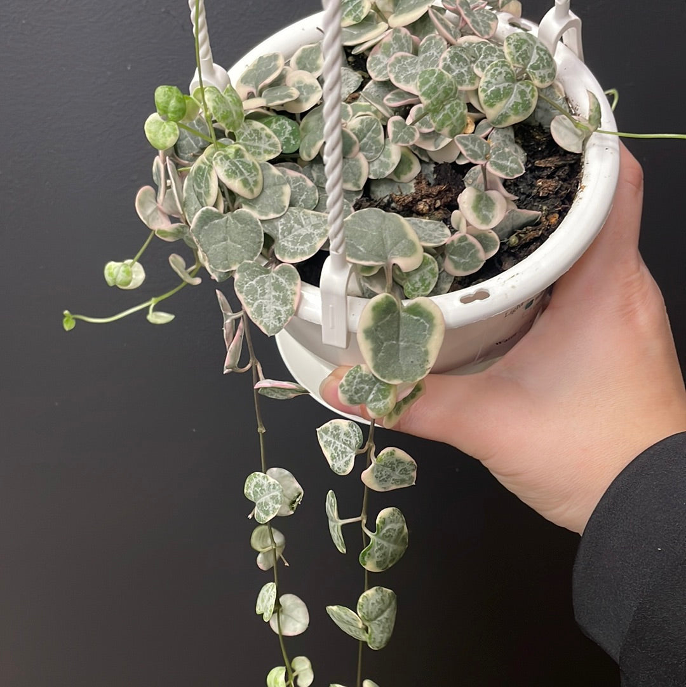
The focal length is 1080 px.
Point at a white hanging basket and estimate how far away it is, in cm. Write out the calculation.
Location: (495, 296)
Opposite edges: (297, 379), (616, 136)
Size in the image = sqrt((616 - 297)^2 + (379 - 136)^2) = 401 px
True size ≈ 13.6 cm
Distance from the camera = focal length * true size / size in the image = 1080 * 13.6 / 401 = 36.6 cm
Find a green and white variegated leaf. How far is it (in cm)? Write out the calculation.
Location: (399, 337)
Opposite edges: (396, 382), (404, 306)
Size in the image = sqrt((404 - 396)^2 + (382 - 306)^2) = 76 px
True size ≈ 2.4 cm
Distance from the camera = focal length * true size / size in the image = 1080 * 2.4 / 76 = 34.1 cm
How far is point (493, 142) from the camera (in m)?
0.36
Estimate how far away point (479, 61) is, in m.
0.36
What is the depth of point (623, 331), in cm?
40.8
